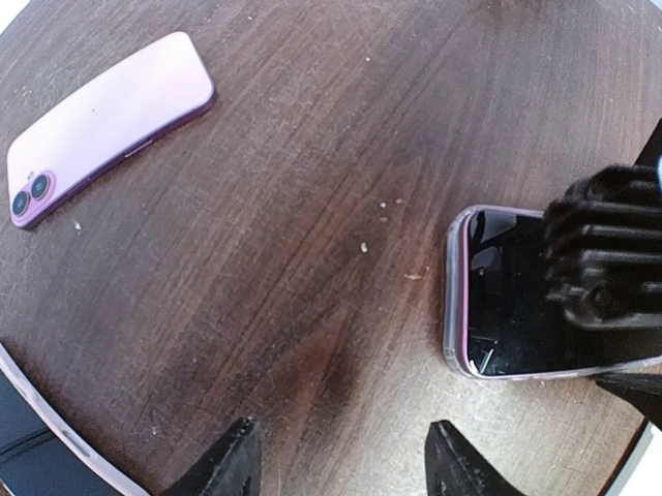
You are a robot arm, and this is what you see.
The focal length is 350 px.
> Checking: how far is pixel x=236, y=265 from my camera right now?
14.9 centimetres
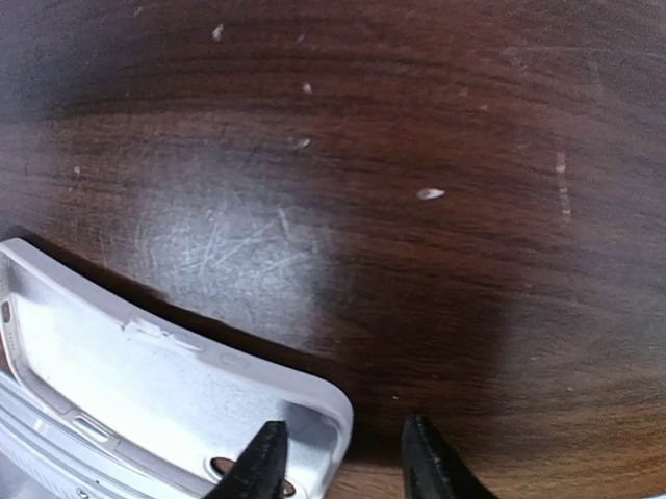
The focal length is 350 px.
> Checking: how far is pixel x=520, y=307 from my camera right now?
7.9 centimetres
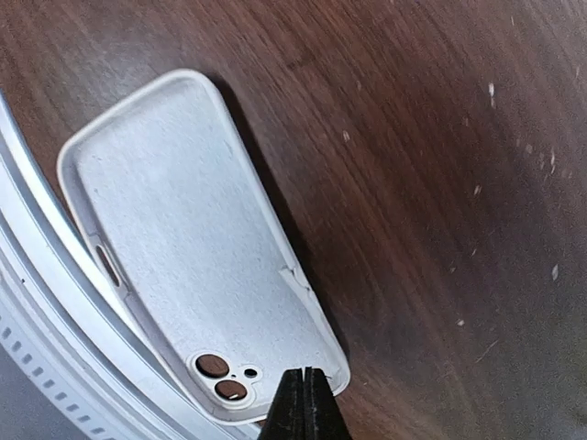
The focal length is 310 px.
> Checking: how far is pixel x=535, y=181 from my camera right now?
11.6 centimetres
